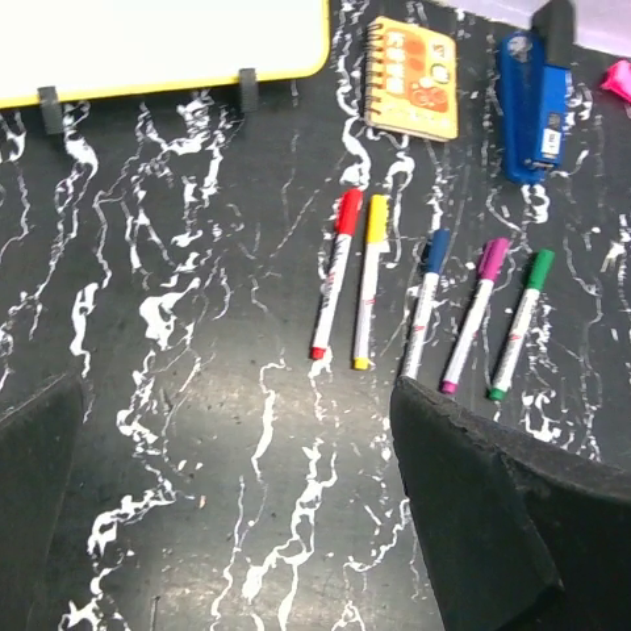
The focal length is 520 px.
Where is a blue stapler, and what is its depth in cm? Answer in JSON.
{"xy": [534, 58], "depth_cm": 43.8}
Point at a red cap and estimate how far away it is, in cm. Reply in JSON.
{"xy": [350, 204], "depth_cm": 40.8}
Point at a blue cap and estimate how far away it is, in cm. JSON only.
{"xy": [441, 237], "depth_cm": 41.5}
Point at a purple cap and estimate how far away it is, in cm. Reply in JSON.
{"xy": [496, 249], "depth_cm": 42.3}
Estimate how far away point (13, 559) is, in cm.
10.5
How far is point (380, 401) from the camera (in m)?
0.388
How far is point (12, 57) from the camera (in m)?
0.346
